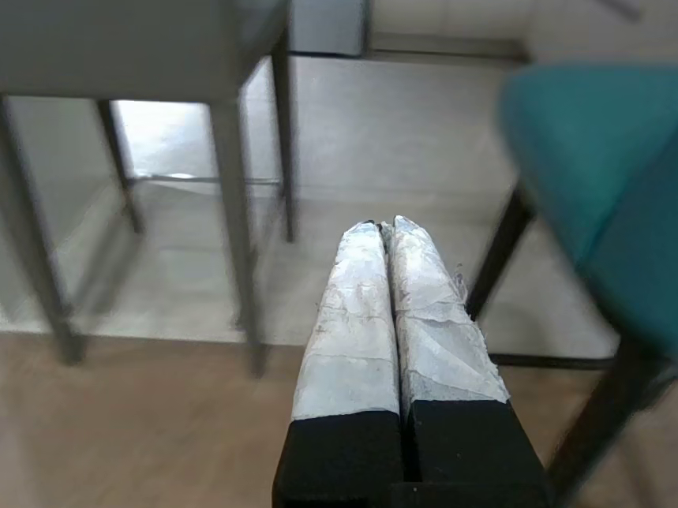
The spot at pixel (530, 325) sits 111 centimeters from the camera.
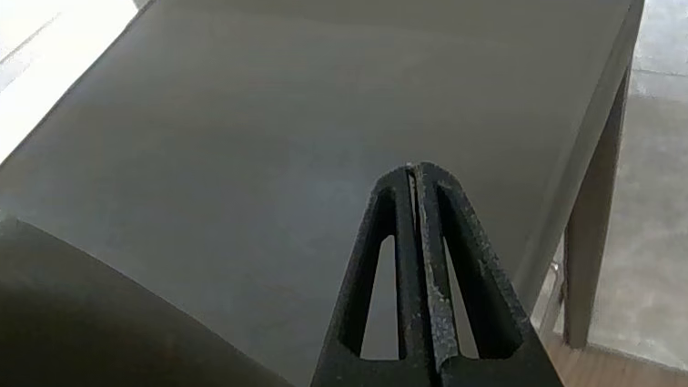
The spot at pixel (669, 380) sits 76 centimeters from the camera.
